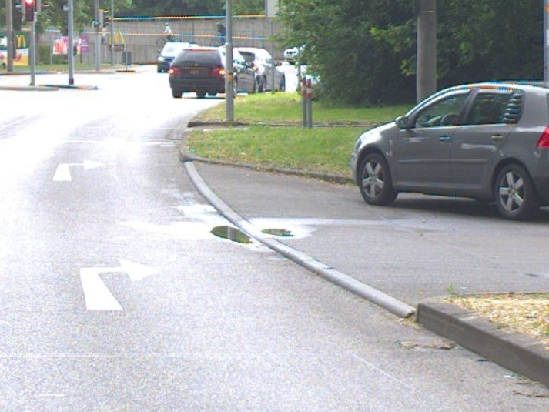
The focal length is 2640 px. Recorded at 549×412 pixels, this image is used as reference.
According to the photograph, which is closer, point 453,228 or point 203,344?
point 203,344

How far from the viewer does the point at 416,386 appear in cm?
1405

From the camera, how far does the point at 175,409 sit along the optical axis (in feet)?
42.6

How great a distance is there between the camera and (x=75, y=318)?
57.7ft

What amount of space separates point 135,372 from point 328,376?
1071mm

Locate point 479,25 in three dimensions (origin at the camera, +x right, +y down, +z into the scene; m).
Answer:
(4.38, -3.86, 56.51)

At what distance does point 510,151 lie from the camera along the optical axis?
28308mm

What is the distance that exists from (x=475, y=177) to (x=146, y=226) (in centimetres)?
389

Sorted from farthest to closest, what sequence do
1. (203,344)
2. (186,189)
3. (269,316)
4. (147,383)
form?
(186,189), (269,316), (203,344), (147,383)

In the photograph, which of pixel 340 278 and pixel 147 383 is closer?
pixel 147 383

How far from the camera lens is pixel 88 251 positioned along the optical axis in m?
23.8

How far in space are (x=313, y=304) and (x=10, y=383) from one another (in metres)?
5.39

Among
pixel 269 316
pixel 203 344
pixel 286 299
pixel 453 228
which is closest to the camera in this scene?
pixel 203 344

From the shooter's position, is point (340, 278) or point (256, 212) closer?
point (340, 278)

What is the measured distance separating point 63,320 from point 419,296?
10.1ft

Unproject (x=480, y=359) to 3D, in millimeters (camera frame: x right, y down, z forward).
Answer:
(1201, 892, 15482)

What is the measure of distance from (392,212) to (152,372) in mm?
14504

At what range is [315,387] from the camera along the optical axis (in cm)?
1391

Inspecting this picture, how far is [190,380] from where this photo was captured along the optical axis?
14.2 m

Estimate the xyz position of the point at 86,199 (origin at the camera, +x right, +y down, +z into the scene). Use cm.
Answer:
(-222, -7, 3110)

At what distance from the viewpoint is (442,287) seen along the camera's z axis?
1999 centimetres

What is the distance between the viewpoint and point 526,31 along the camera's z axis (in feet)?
190

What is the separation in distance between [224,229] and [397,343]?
10.8m
